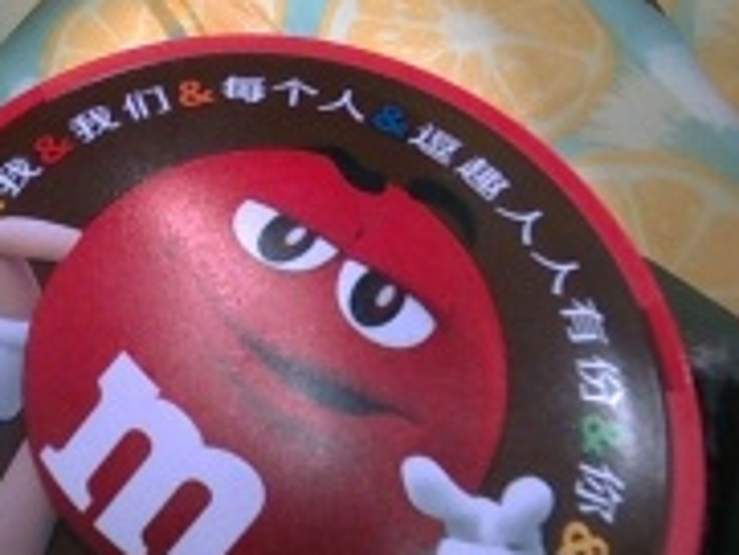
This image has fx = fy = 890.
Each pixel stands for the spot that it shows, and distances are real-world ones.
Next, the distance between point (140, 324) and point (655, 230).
0.108 m

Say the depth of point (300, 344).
0.073 m

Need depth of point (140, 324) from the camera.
0.071 m

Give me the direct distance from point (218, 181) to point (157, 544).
0.032 m

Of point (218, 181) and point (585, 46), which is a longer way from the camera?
point (585, 46)

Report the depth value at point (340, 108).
0.084 m

